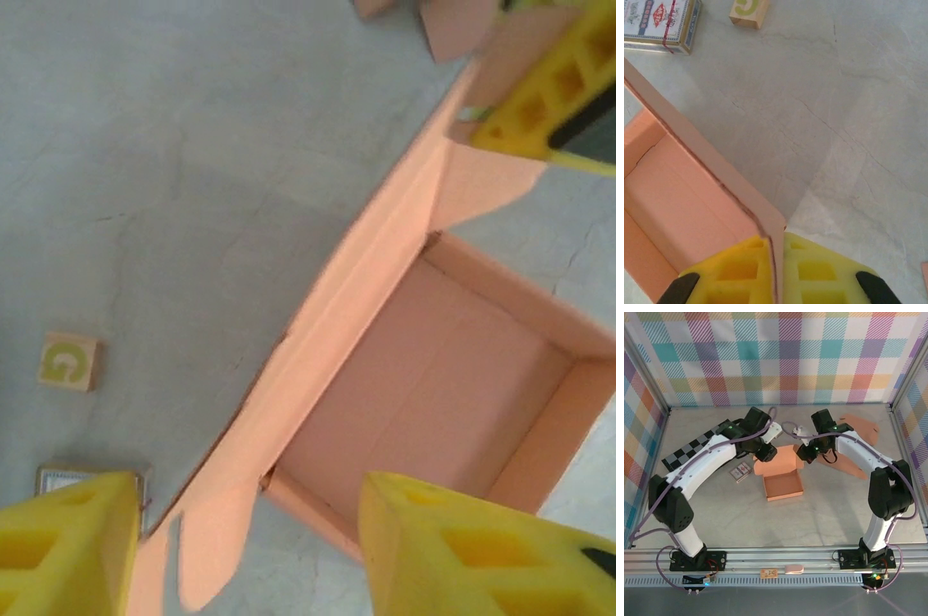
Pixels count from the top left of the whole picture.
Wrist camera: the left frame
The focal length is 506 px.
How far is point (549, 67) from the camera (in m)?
0.120
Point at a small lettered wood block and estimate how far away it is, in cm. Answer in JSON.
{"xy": [69, 362], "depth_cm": 27.6}
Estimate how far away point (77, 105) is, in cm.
30.3
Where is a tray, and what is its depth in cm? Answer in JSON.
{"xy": [444, 385], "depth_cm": 27.3}
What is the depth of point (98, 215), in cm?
29.6
